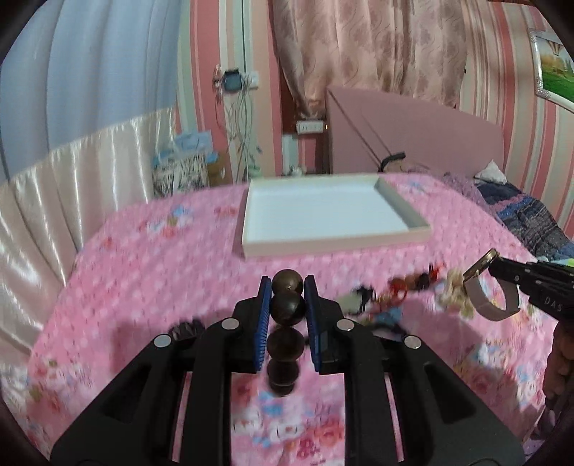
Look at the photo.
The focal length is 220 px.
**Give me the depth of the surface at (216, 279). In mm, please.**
Approx. 296 millimetres

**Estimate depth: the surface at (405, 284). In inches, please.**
Approx. 10.5 inches

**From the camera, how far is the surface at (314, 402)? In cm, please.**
Approx. 15.7 centimetres

